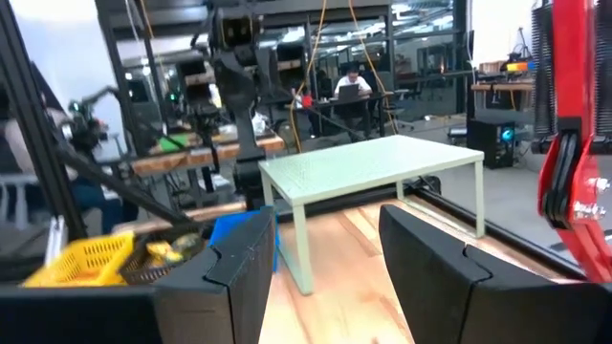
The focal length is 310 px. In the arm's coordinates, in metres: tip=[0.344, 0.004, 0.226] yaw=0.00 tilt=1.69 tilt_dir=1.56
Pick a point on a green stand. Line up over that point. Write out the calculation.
Green stand: at (373, 168)
Going straight down, the gripper lands: below the picture
Gap right in the picture ≈ 0.079 m
Gap up in the picture ≈ 0.359 m
Picture right, in the arm's axes = (cos(yaw), sin(yaw)) = (cos(0.00), sin(0.00)) = (1.000, 0.000)
Picture up, in the arm's axes = (-sin(yaw), cos(yaw)) = (0.000, 1.000)
Move = gap right · picture right + gap up · picture up = 0.079 · (1.000, 0.000) + 0.359 · (0.000, 1.000) = (0.079, 0.359) m
Goal = tip + move = (0.344, 0.004) + (0.079, 0.359) = (0.423, 0.363) m
Distance to move = √(0.079² + 0.359²) = 0.368 m
Lined up before moving (within 0.02 m)? 0.368 ≥ 0.02, so no
